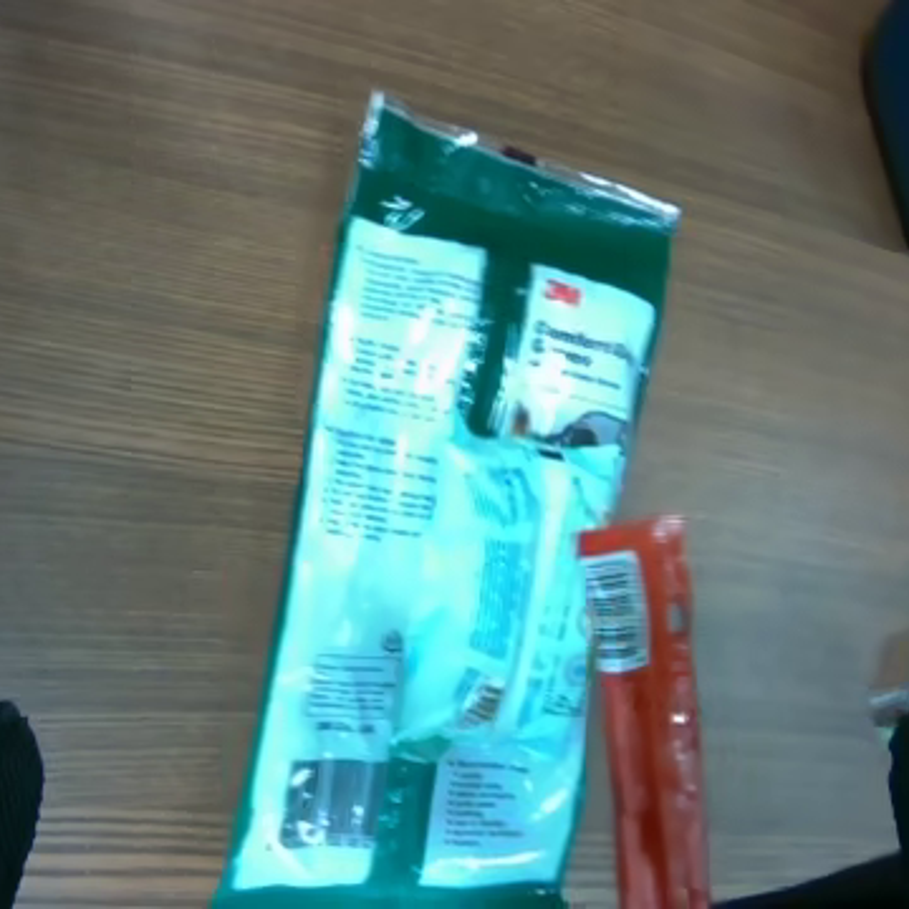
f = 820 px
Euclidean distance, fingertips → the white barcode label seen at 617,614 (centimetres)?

14.5

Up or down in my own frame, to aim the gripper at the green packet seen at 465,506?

down

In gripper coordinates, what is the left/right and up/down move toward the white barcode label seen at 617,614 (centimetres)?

right 4.4, then down 7.1

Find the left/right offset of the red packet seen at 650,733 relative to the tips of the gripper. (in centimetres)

right 5.3

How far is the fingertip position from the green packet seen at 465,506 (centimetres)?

18.5

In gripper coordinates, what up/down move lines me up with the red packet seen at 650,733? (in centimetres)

down 10.2

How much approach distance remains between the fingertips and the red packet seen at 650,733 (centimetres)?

10.4

